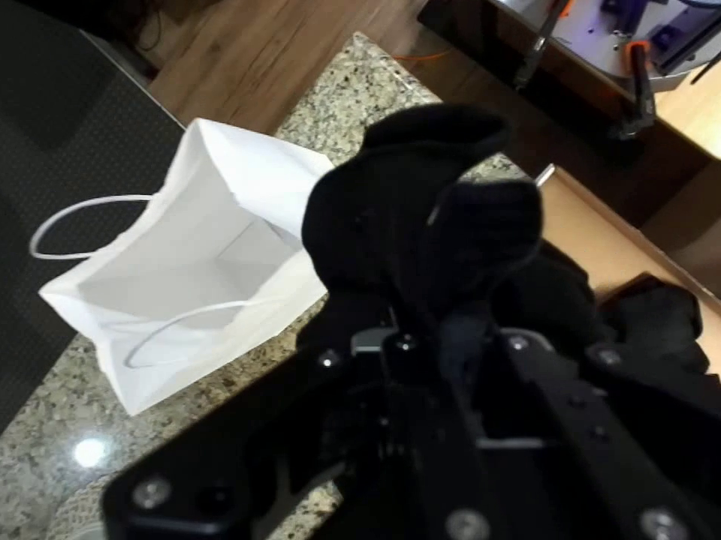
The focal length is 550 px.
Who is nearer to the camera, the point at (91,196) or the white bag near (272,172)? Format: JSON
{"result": "white bag near (272,172)"}

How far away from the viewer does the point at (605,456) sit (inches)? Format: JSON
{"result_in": 3.4}

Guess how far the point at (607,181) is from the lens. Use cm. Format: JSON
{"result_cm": 150.9}

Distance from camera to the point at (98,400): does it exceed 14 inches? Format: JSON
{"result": true}

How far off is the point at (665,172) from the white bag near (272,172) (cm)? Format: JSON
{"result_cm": 132.6}

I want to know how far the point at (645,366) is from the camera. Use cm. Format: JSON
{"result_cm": 12.1}

